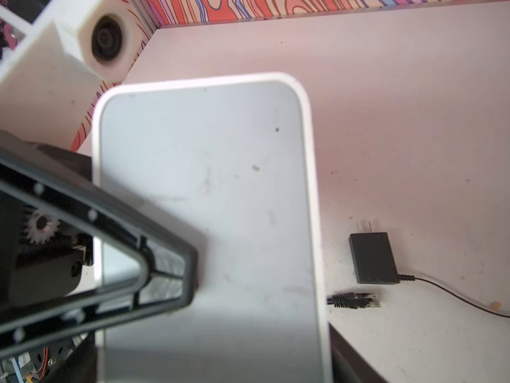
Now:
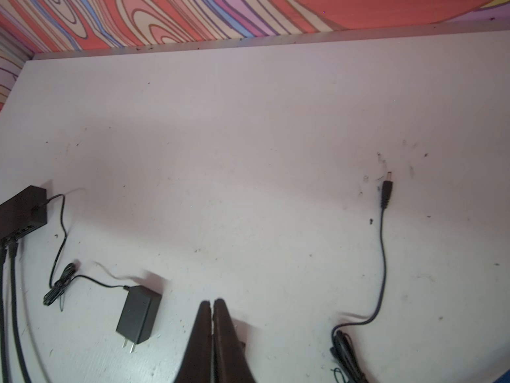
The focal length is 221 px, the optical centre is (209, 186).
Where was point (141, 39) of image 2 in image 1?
[271, 10]
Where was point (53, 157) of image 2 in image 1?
hidden
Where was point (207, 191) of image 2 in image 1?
[345, 127]
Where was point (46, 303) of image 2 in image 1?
hidden
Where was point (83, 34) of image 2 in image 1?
[217, 5]
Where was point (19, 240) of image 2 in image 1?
hidden
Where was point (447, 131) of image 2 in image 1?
out of view
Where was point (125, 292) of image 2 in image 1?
hidden
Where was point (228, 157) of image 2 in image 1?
[368, 100]
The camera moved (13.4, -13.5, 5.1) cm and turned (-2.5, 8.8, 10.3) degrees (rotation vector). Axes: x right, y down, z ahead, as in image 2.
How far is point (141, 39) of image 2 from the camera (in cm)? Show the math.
Same point in image 1: (271, 10)
Lens distortion: small, but non-square pixels can throw off triangulation
Depth by eye ~ 45.5 cm
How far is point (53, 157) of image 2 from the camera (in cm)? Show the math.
Same point in image 1: hidden, so can't triangulate
Depth by eye ~ 43.6 cm
